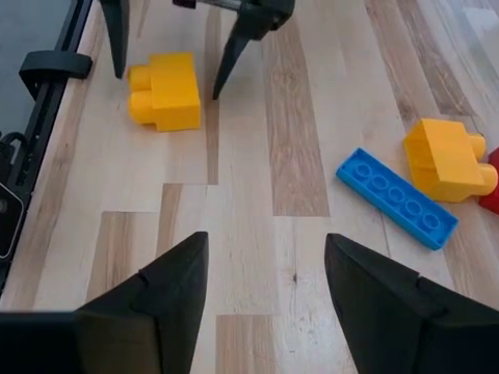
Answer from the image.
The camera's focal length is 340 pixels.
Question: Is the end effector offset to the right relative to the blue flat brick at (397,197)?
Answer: No.

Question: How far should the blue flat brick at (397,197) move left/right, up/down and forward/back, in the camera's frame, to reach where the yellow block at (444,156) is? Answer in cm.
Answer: 3.8cm to the right, 3.4cm up and 0.1cm back.

